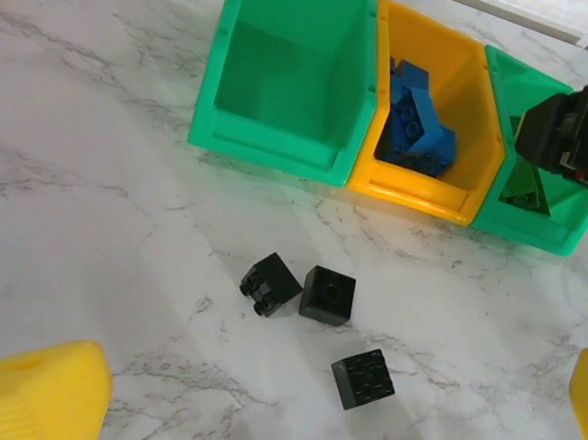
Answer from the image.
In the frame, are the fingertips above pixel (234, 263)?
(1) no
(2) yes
1
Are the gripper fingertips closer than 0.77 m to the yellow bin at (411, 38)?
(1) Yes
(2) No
1
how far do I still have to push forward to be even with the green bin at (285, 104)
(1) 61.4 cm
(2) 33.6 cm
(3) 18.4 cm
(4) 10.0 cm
2
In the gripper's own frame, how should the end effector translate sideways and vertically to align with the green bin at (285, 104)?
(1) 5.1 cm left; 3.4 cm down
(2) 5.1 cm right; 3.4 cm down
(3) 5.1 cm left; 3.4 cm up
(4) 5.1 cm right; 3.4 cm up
1
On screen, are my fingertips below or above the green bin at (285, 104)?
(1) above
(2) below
2
